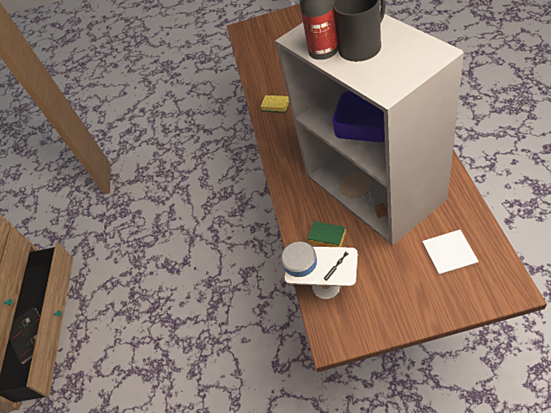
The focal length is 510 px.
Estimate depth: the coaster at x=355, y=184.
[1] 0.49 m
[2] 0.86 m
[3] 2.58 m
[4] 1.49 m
[4]
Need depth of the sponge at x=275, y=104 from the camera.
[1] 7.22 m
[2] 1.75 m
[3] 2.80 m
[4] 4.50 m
[2]
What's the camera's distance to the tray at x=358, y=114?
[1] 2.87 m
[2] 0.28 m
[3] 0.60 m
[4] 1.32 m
[4]
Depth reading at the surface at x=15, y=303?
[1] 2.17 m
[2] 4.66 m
[1]
